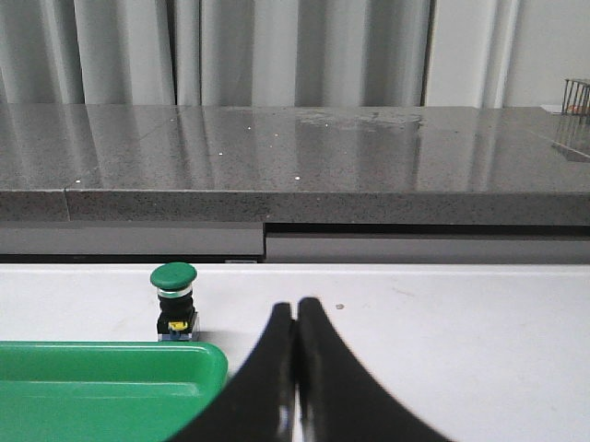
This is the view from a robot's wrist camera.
distance from camera to point (188,389)?
=> ~14.6 inches
Report the depth difference of point (588,76) with respect to point (451,338).
=> ~24.7 inches
dist point (68,319) to point (451,338)?
=> ~14.7 inches
